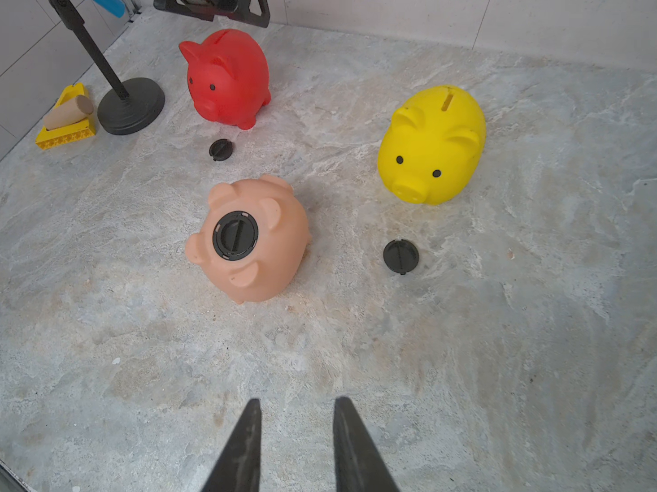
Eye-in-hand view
[request] If the photo were flipped upside down, which of the peach-pink piggy bank seen at (248, 241) or the red piggy bank seen at (230, 77) would end up nearer the top edge?
[a] the red piggy bank
[b] the peach-pink piggy bank
[reply] b
[request] If something struck the yellow triangular toy on its left as seen in the photo, would the yellow triangular toy move toward the middle or the edge of the frame?
[a] the edge
[b] the middle
[reply] b
[request] To get the yellow piggy bank seen at (432, 145) out of the picture by the longest sideways route, do I slide it left or right?
[a] right
[b] left
[reply] b
[request] Would pushing the yellow triangular toy toward the peach-pink piggy bank seen at (248, 241) send it rightward in this image?
[a] yes
[b] no
[reply] a
[request] If the yellow piggy bank seen at (432, 145) tows the peach-pink piggy bank seen at (248, 241) behind it, which way is the pair heading in the image, right or left?
[a] left
[b] right
[reply] b
